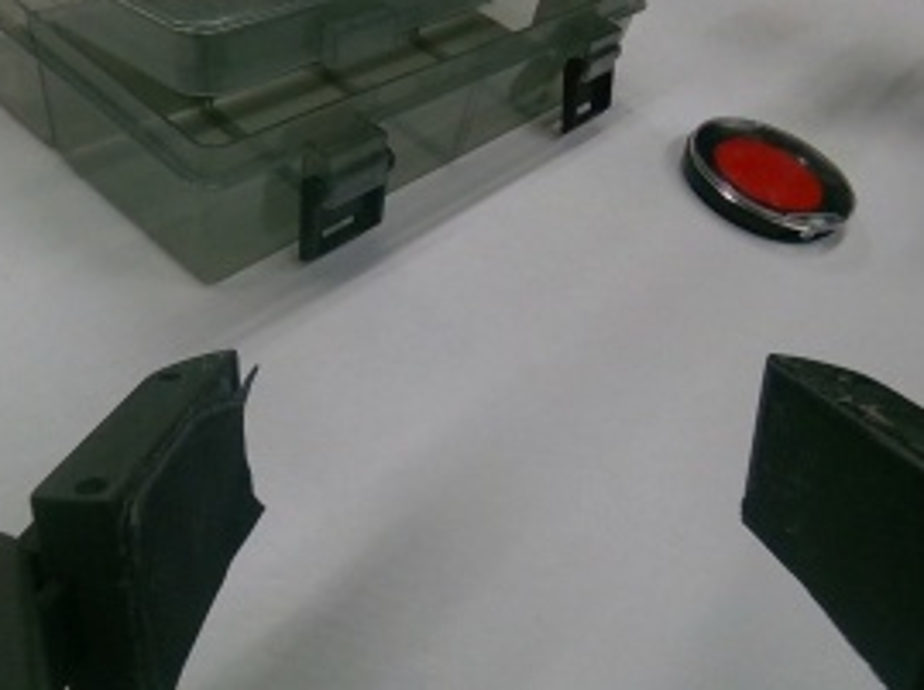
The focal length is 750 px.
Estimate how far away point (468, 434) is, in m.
0.18
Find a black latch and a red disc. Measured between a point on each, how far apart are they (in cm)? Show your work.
Black latch: pixel (345, 180), depth ≈ 17.9 cm
Red disc: pixel (764, 173), depth ≈ 26.5 cm
Difference in the image plane ≈ 14.3 cm
Depth difference = 26.5 - 17.9 = 8.6 cm
Distance = √(difference in the image plane² + depth difference²) = √(14.3² + 8.6²) = 16.7 cm
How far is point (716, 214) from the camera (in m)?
0.26
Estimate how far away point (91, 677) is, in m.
0.07
